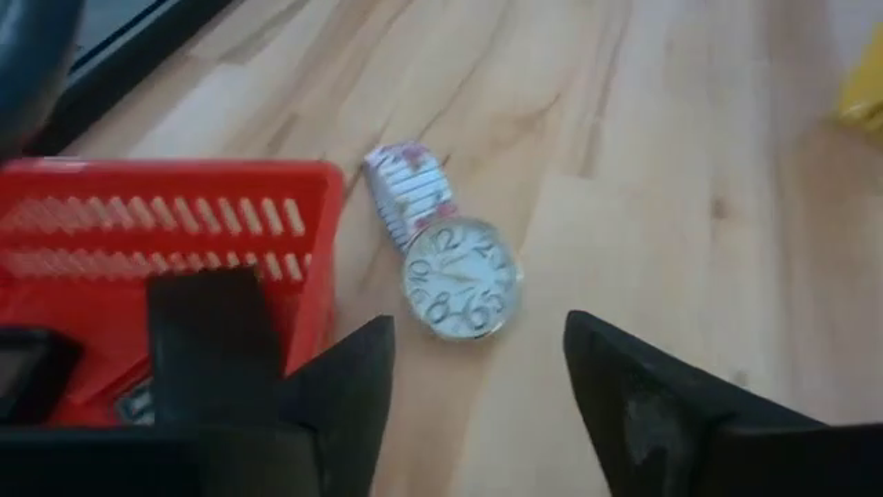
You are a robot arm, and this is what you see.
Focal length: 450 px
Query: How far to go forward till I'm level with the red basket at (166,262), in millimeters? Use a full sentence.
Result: The remaining forward travel before the fingers are even with the red basket at (166,262) is 46 mm.
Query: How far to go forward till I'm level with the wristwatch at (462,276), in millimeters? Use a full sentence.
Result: The remaining forward travel before the fingers are even with the wristwatch at (462,276) is 39 mm.
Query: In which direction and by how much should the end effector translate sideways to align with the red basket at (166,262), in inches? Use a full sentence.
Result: The horizontal offset in the image from the tool tip to the red basket at (166,262) is 4.2 in left.
